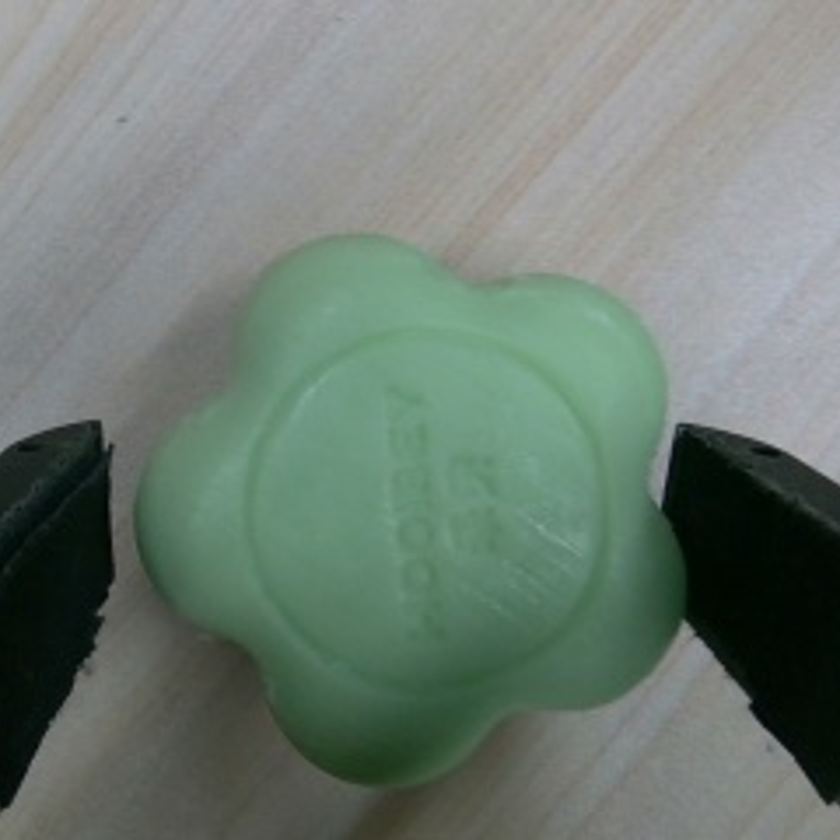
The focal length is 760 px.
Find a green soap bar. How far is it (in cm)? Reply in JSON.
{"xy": [404, 530], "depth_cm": 8.1}
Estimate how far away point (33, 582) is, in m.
0.072
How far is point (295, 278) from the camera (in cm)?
8.5
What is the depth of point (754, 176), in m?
0.117
